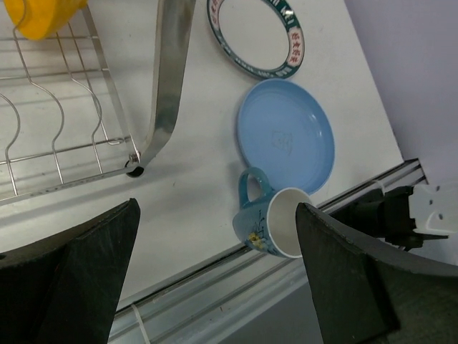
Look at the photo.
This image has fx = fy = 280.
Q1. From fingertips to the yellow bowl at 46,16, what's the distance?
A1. approx. 0.248 m

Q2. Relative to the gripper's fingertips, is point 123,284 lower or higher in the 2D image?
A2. lower

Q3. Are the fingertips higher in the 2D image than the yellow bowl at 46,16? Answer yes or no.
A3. no

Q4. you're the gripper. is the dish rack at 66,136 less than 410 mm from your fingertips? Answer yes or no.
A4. yes

